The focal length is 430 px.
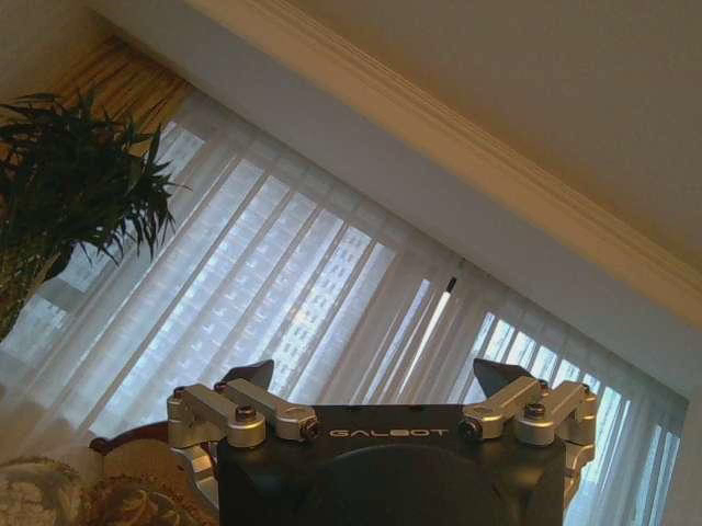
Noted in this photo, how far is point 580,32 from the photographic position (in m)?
1.30

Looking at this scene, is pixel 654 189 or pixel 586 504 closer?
pixel 654 189

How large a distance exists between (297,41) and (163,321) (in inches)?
59.37

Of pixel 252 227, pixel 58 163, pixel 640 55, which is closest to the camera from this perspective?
pixel 640 55

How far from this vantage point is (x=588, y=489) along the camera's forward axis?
7.914 feet

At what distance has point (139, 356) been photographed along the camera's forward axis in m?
2.17

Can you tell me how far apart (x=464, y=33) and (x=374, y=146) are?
0.58 metres

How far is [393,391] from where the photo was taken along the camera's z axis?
95.39 inches

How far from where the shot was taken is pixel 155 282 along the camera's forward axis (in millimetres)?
2273

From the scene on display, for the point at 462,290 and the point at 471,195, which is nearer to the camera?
the point at 471,195

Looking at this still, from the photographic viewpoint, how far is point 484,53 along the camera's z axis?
1.52 meters

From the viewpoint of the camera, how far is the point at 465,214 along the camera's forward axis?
2012mm

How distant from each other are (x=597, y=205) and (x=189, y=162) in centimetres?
210.5

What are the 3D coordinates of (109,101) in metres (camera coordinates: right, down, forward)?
(-1.272, -0.873, 2.238)

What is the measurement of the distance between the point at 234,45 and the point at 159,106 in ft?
2.47

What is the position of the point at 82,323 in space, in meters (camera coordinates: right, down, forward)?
(-1.365, 0.286, 2.166)

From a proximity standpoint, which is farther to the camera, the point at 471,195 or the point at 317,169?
the point at 317,169

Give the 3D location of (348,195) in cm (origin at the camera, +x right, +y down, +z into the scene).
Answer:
(-2.2, -43.7, 260.9)

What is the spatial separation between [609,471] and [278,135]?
2.77m

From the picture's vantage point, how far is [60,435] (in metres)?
2.02

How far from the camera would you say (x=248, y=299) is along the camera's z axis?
2.35m

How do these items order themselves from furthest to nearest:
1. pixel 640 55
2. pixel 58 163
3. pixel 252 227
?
1. pixel 252 227
2. pixel 58 163
3. pixel 640 55

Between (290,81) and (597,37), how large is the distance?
3.763 ft
